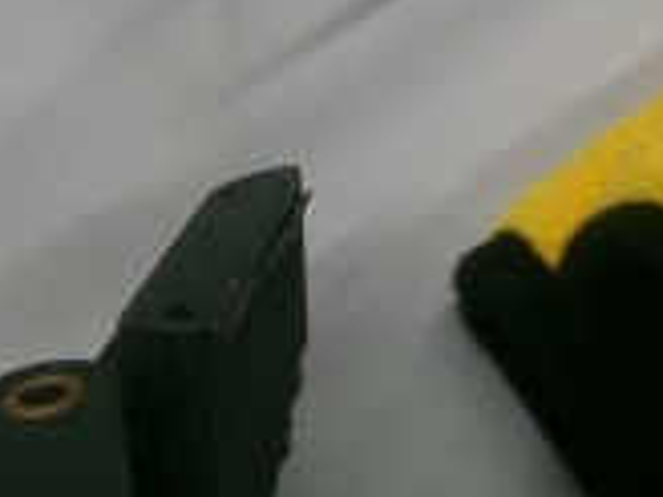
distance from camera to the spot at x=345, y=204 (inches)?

4.9

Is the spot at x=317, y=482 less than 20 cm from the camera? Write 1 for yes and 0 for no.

1

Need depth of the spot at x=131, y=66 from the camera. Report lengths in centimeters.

13.3

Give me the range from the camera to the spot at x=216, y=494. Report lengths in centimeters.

7.2

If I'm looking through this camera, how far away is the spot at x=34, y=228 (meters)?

0.123

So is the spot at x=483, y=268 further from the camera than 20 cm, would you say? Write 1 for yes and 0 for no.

0

